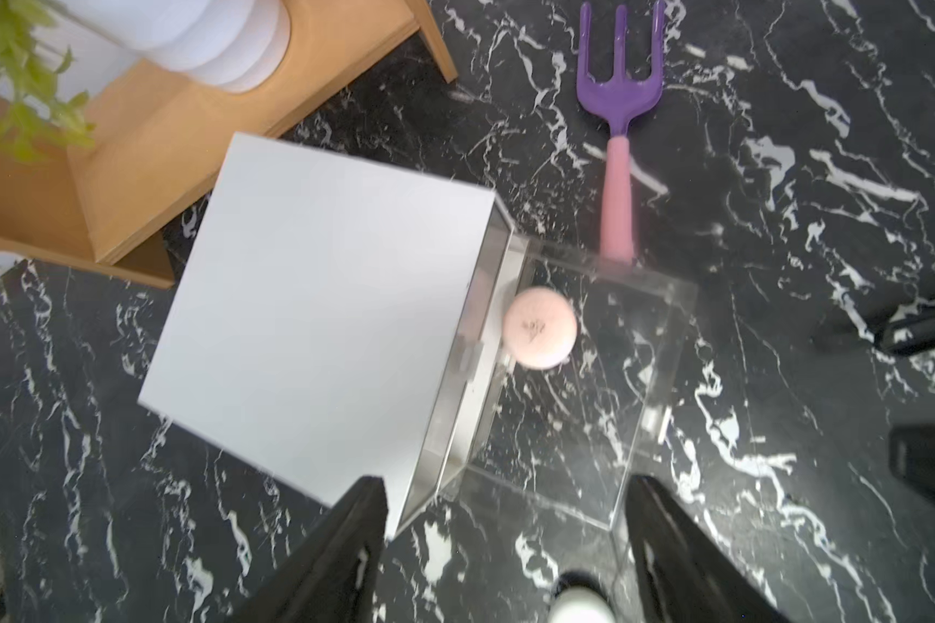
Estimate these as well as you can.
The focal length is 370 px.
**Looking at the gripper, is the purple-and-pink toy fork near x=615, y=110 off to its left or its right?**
From what I can see, right.

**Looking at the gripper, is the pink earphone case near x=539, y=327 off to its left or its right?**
From what I can see, right.

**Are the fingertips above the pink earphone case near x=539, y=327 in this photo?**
No.

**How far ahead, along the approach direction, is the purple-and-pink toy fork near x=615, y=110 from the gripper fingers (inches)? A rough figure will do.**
Approx. 11 inches.

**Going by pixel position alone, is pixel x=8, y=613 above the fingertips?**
No.

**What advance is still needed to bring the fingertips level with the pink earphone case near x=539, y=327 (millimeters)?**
137 millimeters from the fingertips.

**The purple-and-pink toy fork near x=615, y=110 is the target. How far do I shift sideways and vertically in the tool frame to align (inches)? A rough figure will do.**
Move the gripper 4 inches to the right and 3 inches up.

